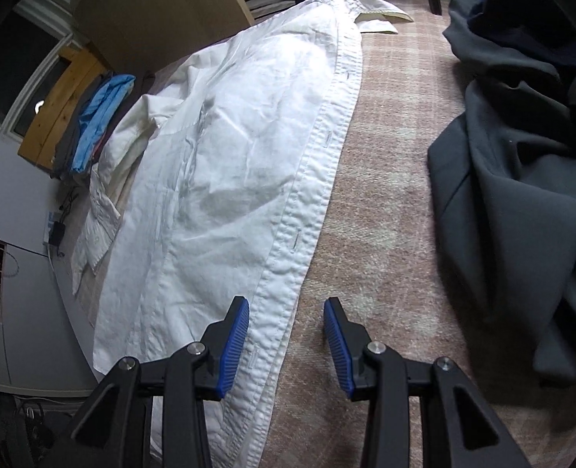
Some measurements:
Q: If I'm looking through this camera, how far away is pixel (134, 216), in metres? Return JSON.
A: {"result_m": 0.219}
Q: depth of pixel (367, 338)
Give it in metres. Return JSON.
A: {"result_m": 0.086}
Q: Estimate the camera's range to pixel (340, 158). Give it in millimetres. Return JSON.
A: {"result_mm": 160}
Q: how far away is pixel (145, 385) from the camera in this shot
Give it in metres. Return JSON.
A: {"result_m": 0.060}
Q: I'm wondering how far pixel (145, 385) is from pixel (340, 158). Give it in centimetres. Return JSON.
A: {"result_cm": 16.8}
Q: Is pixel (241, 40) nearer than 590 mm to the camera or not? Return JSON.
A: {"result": true}
